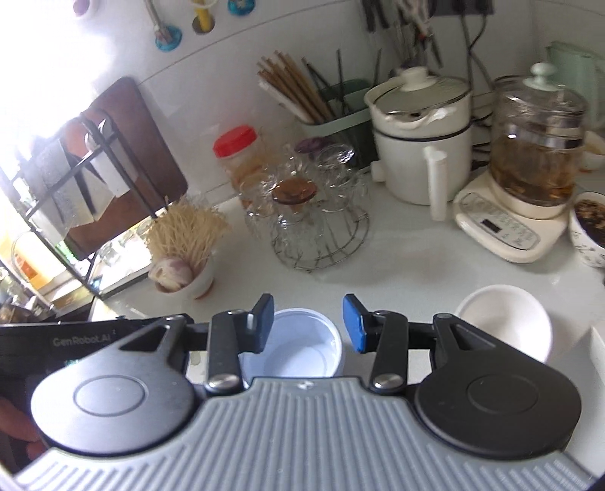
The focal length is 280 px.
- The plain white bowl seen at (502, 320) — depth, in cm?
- 26.7 centimeters
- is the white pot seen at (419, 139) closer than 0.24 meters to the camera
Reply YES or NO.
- NO
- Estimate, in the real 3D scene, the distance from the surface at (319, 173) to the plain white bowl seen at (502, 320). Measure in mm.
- 325 millimeters
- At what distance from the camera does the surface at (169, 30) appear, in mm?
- 394 millimeters
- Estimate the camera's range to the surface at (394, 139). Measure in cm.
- 39.1 centimeters
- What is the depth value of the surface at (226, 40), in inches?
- 17.5 inches
